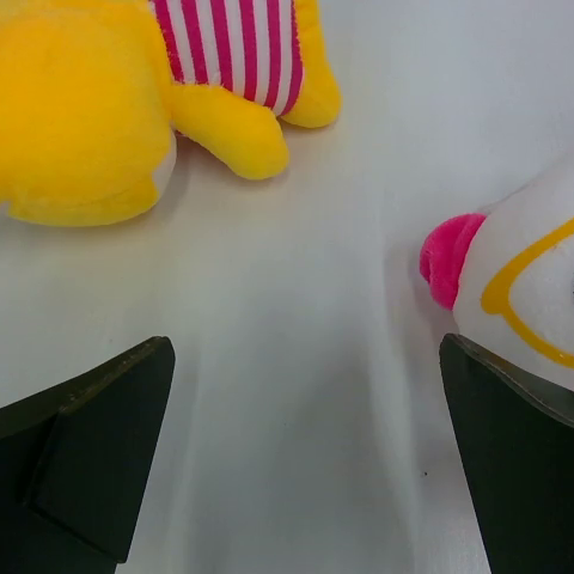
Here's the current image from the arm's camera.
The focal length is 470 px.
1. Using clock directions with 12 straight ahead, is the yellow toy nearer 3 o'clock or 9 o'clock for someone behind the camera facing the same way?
9 o'clock
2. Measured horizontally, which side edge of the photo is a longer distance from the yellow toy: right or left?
right
